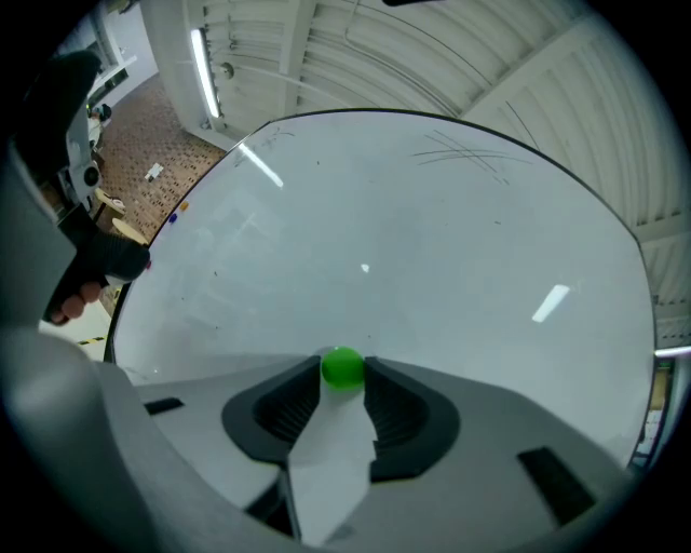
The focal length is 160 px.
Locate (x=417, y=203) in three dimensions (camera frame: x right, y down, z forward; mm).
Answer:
(73, -71, 151)

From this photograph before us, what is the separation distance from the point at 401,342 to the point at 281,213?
185mm

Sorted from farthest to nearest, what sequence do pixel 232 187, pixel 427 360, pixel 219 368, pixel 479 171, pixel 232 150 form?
pixel 232 150, pixel 232 187, pixel 479 171, pixel 219 368, pixel 427 360

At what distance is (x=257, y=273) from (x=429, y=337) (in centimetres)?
16.3

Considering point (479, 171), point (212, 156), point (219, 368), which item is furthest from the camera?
point (212, 156)

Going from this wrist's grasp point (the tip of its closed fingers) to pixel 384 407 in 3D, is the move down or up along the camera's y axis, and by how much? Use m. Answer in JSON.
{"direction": "down", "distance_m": 0.021}

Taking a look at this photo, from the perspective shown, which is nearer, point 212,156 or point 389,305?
point 389,305

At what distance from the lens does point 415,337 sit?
0.106 m

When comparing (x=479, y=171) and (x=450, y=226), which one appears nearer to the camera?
(x=450, y=226)

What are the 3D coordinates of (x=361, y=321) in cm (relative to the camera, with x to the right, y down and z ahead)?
(1.2, 3.6, 11.8)

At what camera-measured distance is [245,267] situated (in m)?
0.160

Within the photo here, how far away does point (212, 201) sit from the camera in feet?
0.819

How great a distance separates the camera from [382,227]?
0.147 m

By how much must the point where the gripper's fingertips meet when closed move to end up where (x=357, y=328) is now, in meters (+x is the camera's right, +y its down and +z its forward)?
(0.016, -0.012, 0.010)

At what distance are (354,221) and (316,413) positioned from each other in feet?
0.545

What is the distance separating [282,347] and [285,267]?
7.2 cm

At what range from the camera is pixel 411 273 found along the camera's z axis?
0.124m

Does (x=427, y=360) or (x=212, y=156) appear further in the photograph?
(x=212, y=156)

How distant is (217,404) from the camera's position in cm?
10.7

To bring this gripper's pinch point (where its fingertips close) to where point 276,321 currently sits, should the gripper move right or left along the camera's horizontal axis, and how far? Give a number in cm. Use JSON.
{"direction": "left", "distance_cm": 5.1}

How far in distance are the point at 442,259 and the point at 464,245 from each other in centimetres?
2.8

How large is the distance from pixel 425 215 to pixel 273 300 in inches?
6.45

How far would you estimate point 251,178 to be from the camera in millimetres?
243

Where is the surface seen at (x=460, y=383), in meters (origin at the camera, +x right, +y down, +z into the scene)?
(0.089, 0.085, 0.095)

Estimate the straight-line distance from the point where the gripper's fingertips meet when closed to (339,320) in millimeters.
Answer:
23

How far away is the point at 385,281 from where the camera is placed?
4.97 inches

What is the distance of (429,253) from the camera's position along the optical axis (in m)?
0.128
